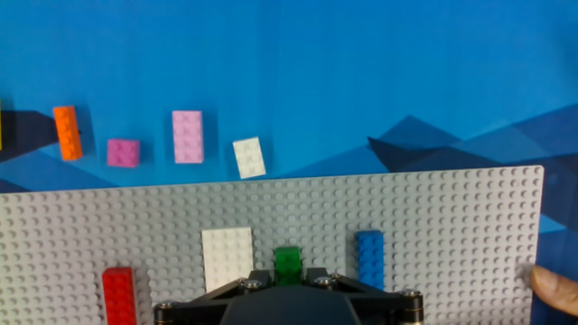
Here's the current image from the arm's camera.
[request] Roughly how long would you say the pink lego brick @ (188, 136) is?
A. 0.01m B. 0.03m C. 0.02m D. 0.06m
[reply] B. 0.03m
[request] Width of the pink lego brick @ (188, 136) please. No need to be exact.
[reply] 0.02m
